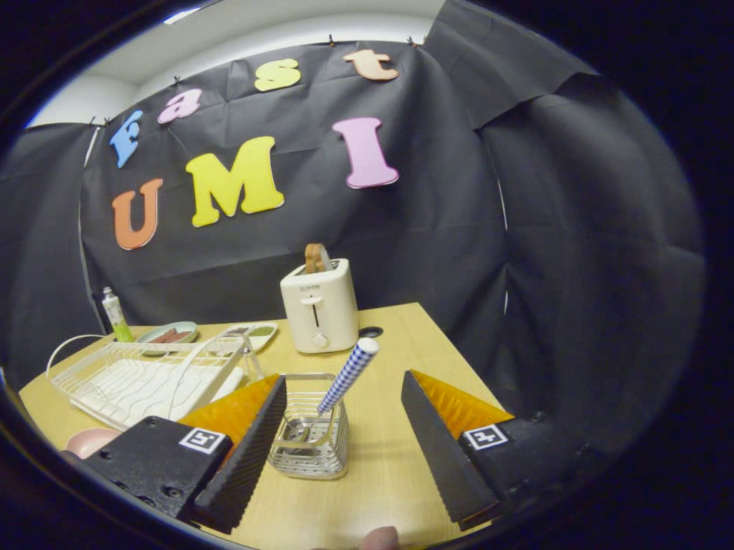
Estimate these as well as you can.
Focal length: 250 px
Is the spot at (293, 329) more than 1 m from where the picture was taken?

no

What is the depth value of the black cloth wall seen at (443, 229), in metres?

I'd estimate 0.717 m.

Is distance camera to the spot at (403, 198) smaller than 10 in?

no

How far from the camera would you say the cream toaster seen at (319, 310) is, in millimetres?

Its depth is about 396 mm.

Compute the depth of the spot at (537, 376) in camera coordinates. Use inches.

Estimated at 22.3 in.

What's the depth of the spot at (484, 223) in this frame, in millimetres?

I'd estimate 703 mm.

